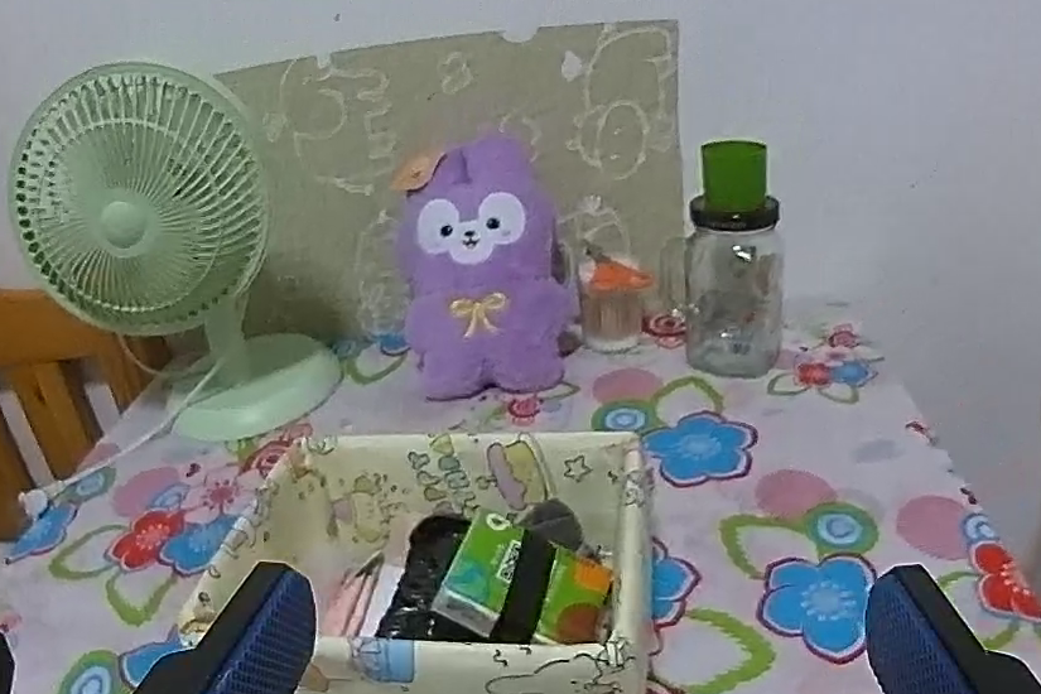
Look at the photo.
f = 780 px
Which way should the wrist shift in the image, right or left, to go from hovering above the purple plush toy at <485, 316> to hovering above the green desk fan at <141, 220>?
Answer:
Left.
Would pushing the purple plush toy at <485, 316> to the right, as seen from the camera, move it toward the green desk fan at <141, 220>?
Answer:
No.
